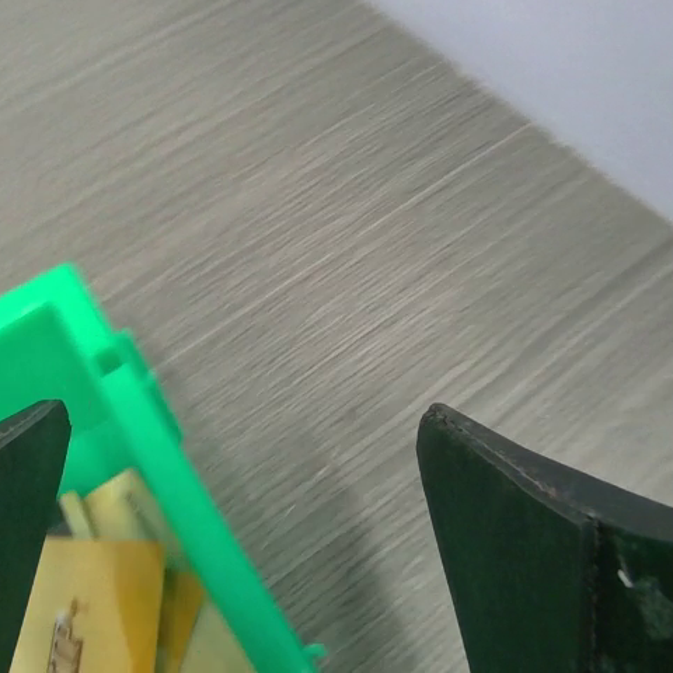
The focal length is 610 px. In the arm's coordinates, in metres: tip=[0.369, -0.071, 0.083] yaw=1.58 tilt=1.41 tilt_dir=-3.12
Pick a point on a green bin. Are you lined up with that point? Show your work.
Green bin: pixel (31, 349)
Going straight down, the gripper lands at: (260, 499)
Gap right in the image: about -0.060 m
Gap up in the image: about 0.026 m
Image right, in the arm's axes = (cos(yaw), sin(yaw)) = (cos(1.58), sin(1.58)) = (-0.009, 1.000)
Image up, in the arm's axes = (-sin(yaw), cos(yaw)) = (-1.000, -0.009)
Move = gap right * image right + gap up * image up = -0.060 * (-0.009, 1.000) + 0.026 * (-1.000, -0.009) = (-0.025, -0.060) m
Target = tip + move = (0.369, -0.071) + (-0.025, -0.060) = (0.344, -0.131) m
Length of the move = sqrt((-0.025)^2 + (-0.060)^2) = 0.065 m
Lined up (within 0.02 m)? 0.065 >= 0.02, so no
